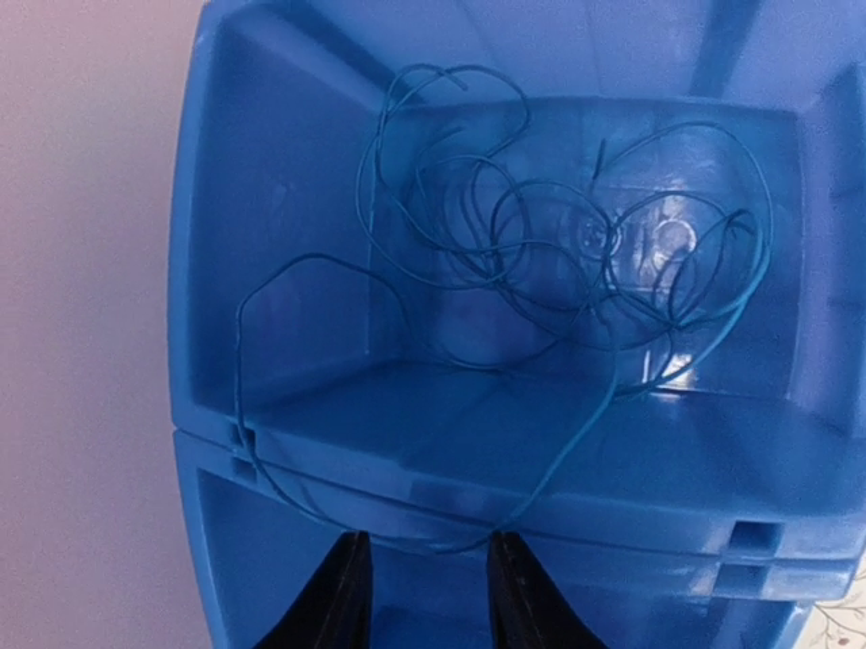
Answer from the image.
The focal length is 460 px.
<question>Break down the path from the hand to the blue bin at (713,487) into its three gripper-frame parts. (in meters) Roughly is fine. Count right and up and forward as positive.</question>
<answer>(0.06, 0.01, 0.00)</answer>
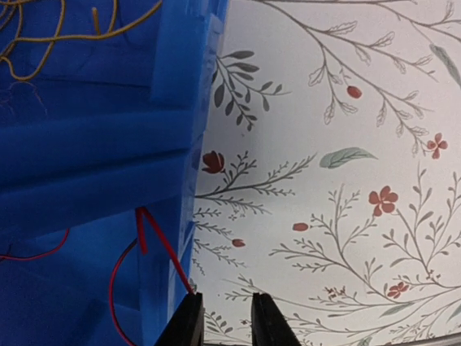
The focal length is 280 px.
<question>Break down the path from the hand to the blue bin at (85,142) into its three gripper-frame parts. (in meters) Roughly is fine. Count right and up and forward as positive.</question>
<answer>(-0.03, 0.07, -0.01)</answer>
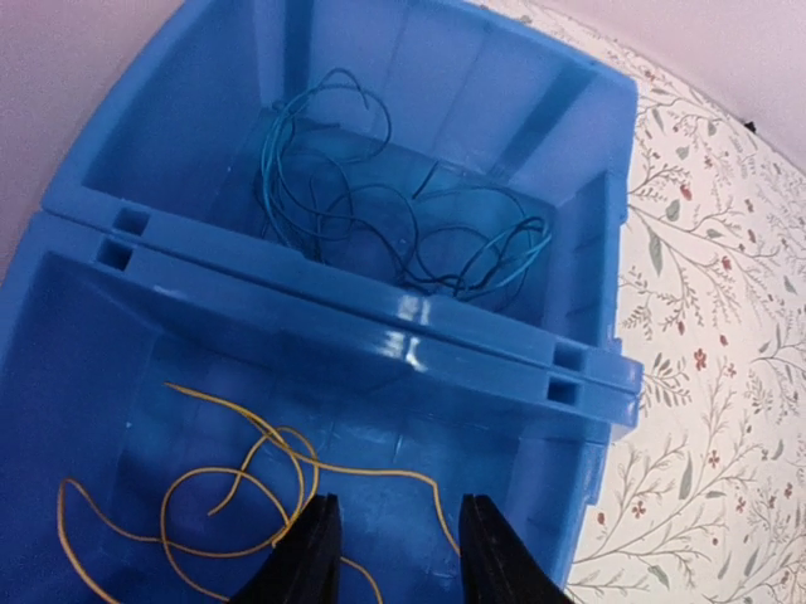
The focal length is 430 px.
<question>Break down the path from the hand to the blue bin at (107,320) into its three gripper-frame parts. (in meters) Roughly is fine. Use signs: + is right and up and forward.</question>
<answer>(-0.12, 0.02, 0.06)</answer>
